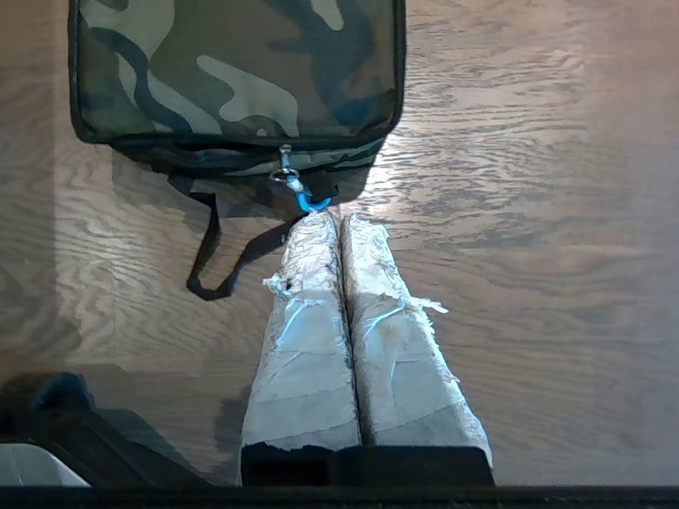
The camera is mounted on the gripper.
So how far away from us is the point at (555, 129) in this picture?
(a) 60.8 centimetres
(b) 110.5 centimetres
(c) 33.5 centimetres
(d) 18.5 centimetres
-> (a)
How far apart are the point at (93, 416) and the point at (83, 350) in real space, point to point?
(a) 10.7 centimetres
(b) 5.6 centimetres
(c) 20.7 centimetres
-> (c)
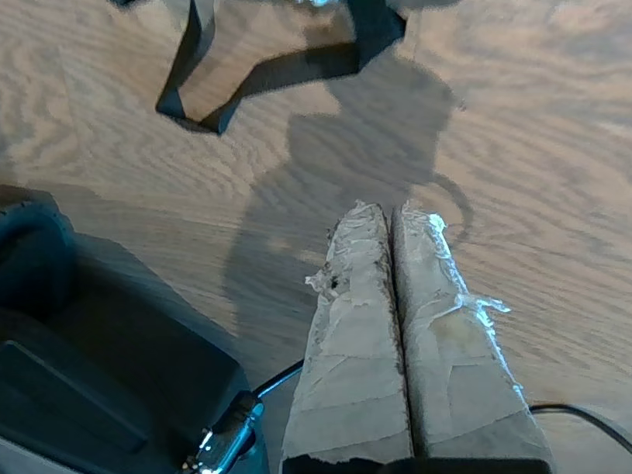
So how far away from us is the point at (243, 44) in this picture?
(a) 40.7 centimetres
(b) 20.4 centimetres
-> (a)
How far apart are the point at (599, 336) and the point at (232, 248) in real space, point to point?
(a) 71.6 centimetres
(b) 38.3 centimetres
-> (b)
